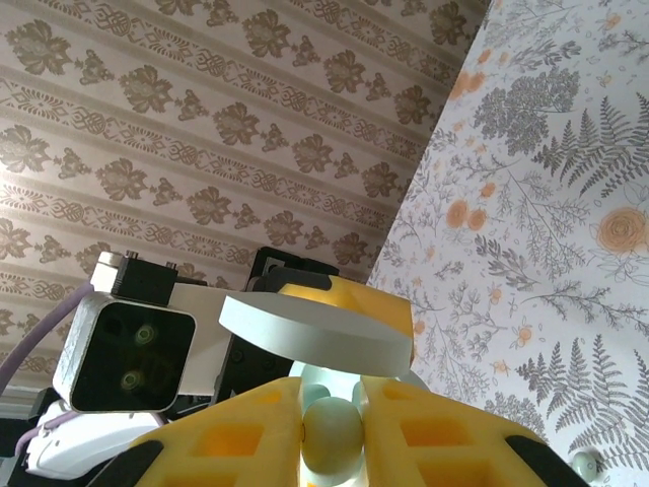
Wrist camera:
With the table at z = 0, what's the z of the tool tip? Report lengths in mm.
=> 306
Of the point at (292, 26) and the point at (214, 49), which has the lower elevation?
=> point at (292, 26)
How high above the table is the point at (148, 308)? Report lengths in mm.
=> 348
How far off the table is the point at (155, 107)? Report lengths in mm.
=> 407
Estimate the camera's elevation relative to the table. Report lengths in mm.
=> 352
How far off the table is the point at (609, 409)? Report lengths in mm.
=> 0
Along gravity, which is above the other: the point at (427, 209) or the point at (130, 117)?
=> point at (130, 117)
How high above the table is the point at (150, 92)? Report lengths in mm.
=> 419
